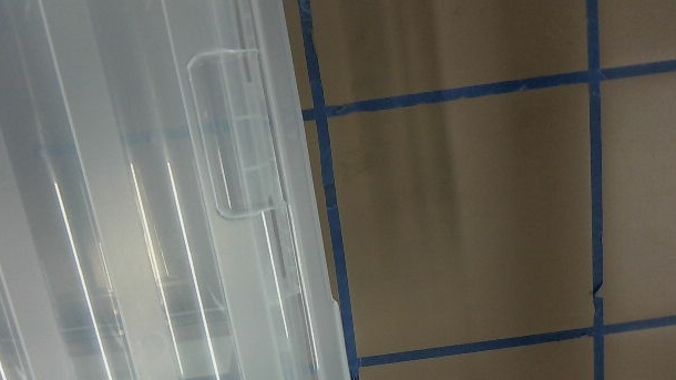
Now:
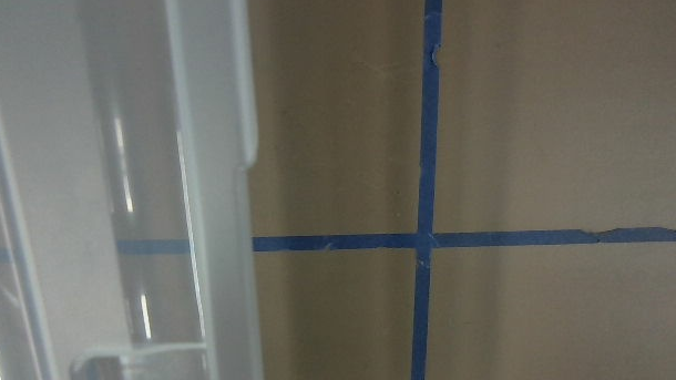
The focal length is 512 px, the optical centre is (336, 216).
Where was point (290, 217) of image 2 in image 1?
[494, 67]
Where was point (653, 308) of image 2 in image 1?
out of view
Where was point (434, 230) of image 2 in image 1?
[601, 67]
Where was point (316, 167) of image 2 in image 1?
[512, 26]
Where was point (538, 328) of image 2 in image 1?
out of view
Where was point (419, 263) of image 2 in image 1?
[591, 94]
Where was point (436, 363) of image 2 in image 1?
[609, 179]
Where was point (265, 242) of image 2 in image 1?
[476, 89]
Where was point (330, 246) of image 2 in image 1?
[524, 88]
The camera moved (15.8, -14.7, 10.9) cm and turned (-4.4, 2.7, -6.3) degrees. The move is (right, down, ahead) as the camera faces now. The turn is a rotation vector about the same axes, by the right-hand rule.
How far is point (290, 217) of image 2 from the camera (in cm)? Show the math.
In image 1: (494, 67)
Lens distortion: small
With the camera's turn undone = (494, 67) rotated by (4.4, -2.7, 6.3) degrees = (489, 43)
Disparity in x = 489 - 290 = 199 px
Pixels from centre = 489 - 336 = 153 px
Depth = (focal length * move right - pixels from centre * move ahead) / disparity = (512 * 15.8 - 153 * 10.9) / 199 = (8089.6 - 1667.7) / 199 = 6421.9 / 199 = 32.3 cm
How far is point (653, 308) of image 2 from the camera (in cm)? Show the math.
In image 1: out of view, so can't triangulate
Estimated depth: about 35.4 cm
